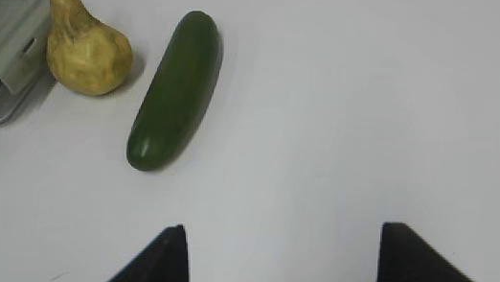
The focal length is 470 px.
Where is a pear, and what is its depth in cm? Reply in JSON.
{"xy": [86, 46], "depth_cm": 41.3}
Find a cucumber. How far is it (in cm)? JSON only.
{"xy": [176, 89], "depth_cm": 41.4}
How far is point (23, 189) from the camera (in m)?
0.400
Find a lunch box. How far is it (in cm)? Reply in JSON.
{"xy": [7, 32], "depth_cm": 41.2}
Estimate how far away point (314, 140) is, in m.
0.430
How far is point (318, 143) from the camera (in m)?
0.428
